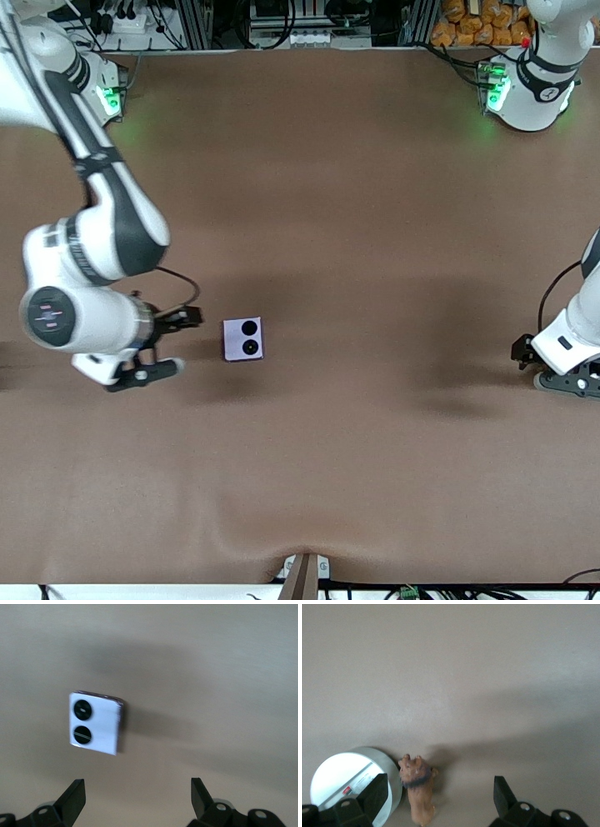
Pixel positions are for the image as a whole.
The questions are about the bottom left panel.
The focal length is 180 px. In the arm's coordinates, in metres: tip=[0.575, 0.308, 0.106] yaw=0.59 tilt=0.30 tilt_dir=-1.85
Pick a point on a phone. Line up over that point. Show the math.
Phone: pixel (95, 724)
Spot straight below the gripper: (158, 735)
Gap right in the picture: about -0.087 m
Gap up in the picture: about 0.020 m
Picture right, in the arm's axes = (cos(yaw), sin(yaw)) = (cos(0.59), sin(0.59)) = (0.831, 0.556)
Picture up, in the arm's axes = (-sin(yaw), cos(yaw)) = (-0.556, 0.831)
Move = gap right * picture right + gap up * picture up = -0.087 * (0.831, 0.556) + 0.020 * (-0.556, 0.831) = (-0.083, -0.032) m
Target = tip + move = (0.575, 0.308) + (-0.083, -0.032) = (0.492, 0.276) m
Length of the move = sqrt((-0.083)^2 + (-0.032)^2) = 0.089 m
Lined up before the move (within 0.02 m)? 0.089 >= 0.02, so no
